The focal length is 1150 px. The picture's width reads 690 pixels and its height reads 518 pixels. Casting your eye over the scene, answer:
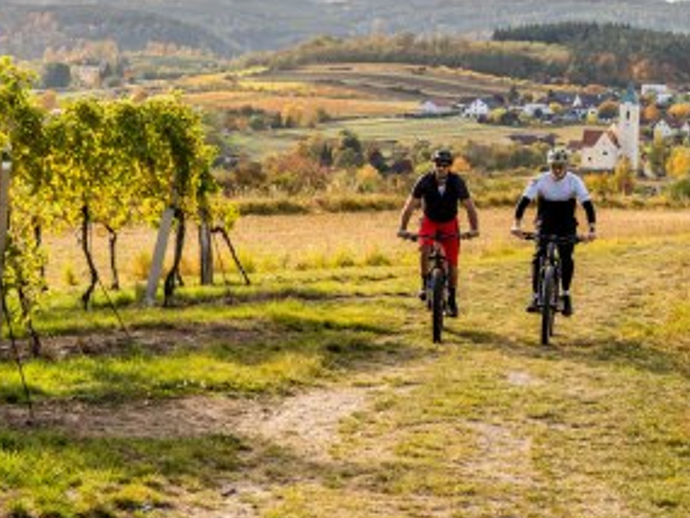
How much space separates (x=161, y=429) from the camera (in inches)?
438

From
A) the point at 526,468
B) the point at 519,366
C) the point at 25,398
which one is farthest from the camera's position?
the point at 519,366

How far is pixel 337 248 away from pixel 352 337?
583 inches

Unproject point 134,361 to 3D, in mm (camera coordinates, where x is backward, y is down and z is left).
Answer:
(-14047, 1239, 2566)

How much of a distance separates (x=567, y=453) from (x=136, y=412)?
4.27 meters

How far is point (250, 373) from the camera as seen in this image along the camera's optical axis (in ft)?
45.2

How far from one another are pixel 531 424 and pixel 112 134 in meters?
10.8

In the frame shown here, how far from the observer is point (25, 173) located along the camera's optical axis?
18.2 meters

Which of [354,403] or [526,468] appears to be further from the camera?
[354,403]

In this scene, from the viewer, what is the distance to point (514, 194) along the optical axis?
55.1 meters

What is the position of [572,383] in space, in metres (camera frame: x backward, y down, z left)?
(-13.83, 1.44, -2.66)

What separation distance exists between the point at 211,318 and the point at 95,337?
251 centimetres

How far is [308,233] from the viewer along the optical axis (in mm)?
38308

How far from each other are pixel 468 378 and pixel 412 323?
4.64m

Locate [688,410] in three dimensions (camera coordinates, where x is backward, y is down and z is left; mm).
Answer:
(-12547, 1577, -3621)

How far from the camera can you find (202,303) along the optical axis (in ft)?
67.7

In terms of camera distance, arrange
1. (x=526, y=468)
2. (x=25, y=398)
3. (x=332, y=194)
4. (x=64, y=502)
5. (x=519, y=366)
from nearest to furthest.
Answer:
1. (x=64, y=502)
2. (x=526, y=468)
3. (x=25, y=398)
4. (x=519, y=366)
5. (x=332, y=194)

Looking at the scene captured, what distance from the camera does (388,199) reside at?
4744 centimetres

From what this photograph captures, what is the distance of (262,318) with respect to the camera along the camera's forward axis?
18.2 metres

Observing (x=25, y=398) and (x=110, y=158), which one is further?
(x=110, y=158)

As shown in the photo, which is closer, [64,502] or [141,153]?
[64,502]

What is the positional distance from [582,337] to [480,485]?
8.12 metres

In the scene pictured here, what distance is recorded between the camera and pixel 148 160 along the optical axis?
20.5 m
